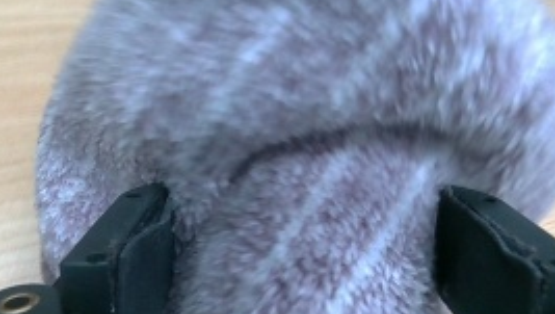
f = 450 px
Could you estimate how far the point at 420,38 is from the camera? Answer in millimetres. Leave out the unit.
93
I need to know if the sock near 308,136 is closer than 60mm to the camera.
no
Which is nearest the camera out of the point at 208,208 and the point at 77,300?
point at 77,300
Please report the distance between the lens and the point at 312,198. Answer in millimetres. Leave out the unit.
89
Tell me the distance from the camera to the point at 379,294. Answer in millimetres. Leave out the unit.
83
